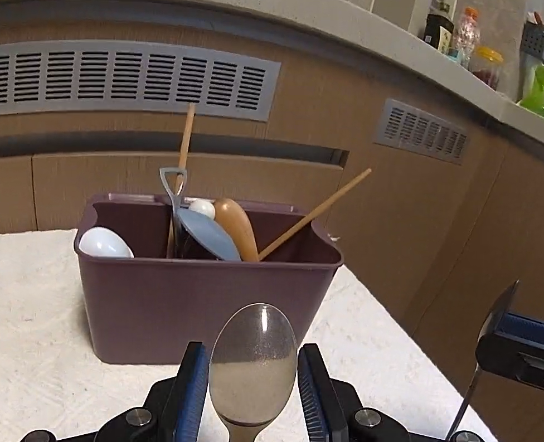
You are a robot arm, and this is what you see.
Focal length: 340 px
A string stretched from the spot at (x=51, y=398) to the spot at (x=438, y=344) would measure 89.2 centimeters.
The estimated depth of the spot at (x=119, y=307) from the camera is 20.6 centimeters.
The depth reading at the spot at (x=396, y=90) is 50.3 centimeters.
